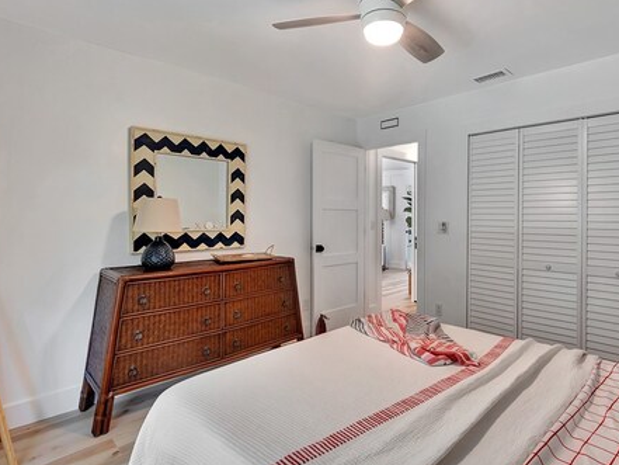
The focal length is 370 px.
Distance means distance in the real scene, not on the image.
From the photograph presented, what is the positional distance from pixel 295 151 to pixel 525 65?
2.12 m

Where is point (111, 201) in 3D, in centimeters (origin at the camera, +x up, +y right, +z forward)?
(22, -134, 267)

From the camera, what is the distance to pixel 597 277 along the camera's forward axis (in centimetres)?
255

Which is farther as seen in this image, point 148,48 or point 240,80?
point 240,80

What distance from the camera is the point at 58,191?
2.49 metres

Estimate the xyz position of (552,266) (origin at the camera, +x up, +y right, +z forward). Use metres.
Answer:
(-0.26, 1.93, 2.76)

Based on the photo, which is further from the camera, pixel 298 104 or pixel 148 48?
pixel 298 104

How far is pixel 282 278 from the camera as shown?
3.05m

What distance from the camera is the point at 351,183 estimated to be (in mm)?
4008

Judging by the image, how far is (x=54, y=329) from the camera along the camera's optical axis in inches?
99.7

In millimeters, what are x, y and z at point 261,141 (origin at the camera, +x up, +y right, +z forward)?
(851, -420, 3416)

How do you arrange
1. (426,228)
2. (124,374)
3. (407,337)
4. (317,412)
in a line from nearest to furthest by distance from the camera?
(317,412)
(407,337)
(124,374)
(426,228)

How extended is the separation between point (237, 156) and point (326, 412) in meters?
2.42

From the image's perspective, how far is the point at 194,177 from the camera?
3.01m

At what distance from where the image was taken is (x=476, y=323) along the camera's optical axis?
3220mm

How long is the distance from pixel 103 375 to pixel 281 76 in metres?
2.38

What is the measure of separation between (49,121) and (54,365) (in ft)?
5.04

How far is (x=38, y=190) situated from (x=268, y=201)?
65.8 inches

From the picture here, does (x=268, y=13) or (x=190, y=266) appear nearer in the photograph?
(x=268, y=13)

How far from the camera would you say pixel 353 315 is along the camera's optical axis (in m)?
4.13

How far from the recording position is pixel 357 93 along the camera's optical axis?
3.28 meters

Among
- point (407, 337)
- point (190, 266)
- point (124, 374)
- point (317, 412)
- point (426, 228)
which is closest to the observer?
point (317, 412)

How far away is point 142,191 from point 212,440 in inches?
80.5
